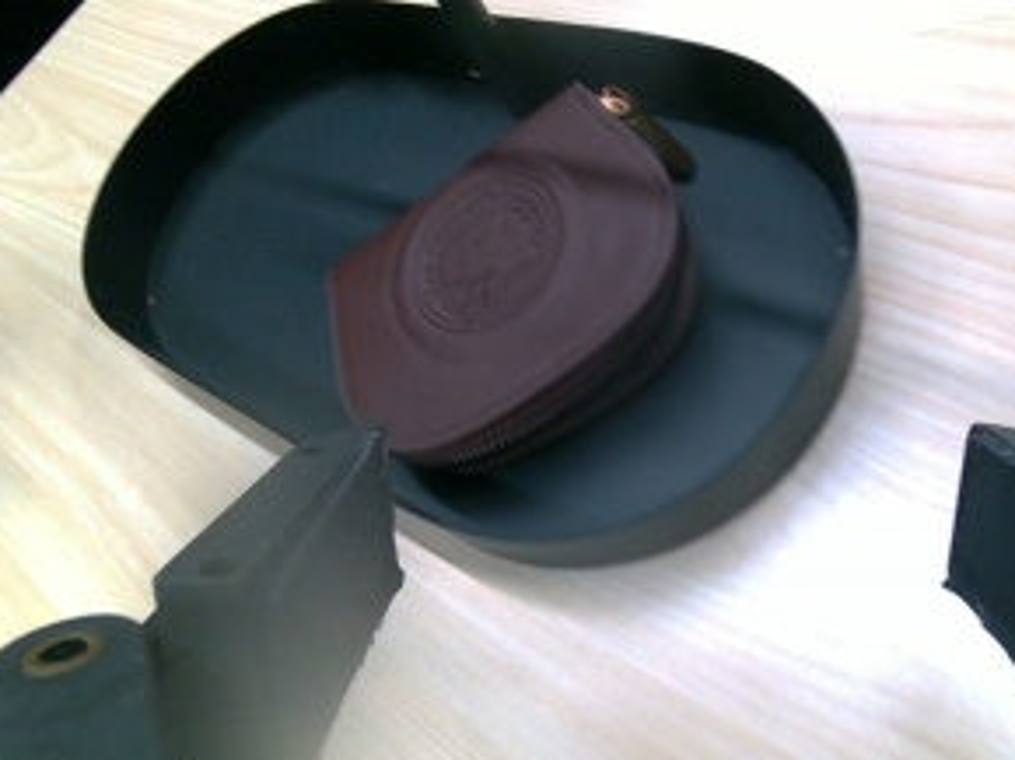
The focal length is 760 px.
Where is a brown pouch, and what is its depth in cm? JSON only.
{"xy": [516, 295], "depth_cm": 19.9}
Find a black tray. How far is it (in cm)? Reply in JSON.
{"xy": [320, 124], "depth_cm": 31.3}
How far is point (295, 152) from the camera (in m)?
0.31
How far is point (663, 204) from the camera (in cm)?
19.2
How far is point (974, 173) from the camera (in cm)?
20.5
